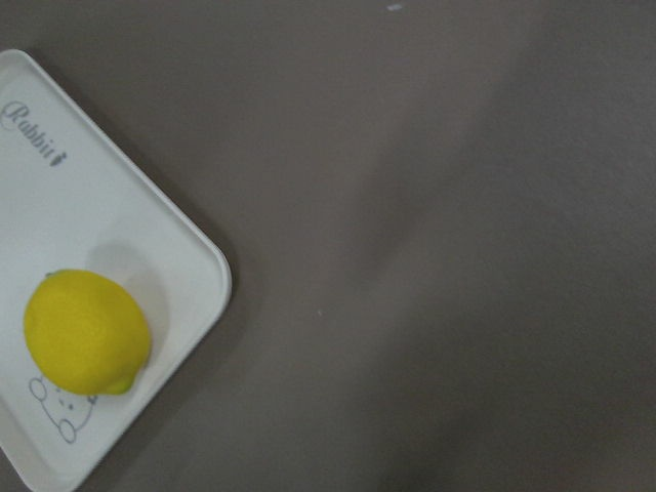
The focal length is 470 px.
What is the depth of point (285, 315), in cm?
30.1
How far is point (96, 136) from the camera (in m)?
0.361
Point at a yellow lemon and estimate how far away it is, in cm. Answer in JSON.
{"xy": [87, 335], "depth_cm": 28.4}
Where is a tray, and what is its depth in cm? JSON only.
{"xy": [80, 207], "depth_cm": 35.9}
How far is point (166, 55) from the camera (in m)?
0.351
